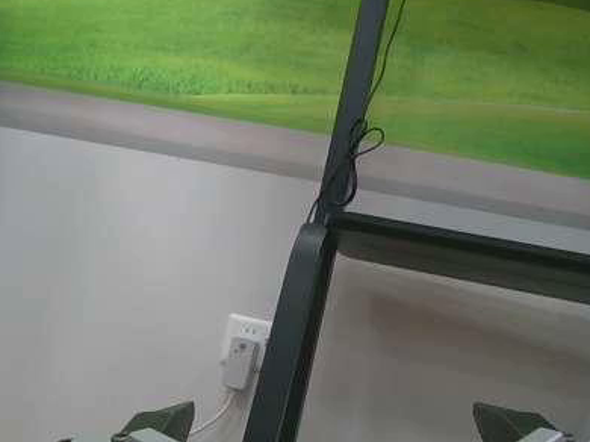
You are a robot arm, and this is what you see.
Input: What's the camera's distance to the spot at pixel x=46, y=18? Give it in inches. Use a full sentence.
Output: The camera is separated from the spot at pixel x=46, y=18 by 45.1 inches.
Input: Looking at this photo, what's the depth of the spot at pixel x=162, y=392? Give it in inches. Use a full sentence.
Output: The z-distance from the camera to the spot at pixel x=162, y=392 is 39.0 inches.
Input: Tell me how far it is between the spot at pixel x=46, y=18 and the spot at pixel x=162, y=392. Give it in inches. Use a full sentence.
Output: In the real scene, the spot at pixel x=46, y=18 and the spot at pixel x=162, y=392 are separated by 28.6 inches, point to point.
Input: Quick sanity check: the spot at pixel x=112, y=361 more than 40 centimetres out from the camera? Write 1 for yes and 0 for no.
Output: 1
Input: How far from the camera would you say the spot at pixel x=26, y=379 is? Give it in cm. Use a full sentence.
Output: In camera coordinates, the spot at pixel x=26, y=379 has a depth of 102.7 centimetres.
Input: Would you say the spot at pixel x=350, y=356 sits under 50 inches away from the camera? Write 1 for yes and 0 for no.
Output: 1
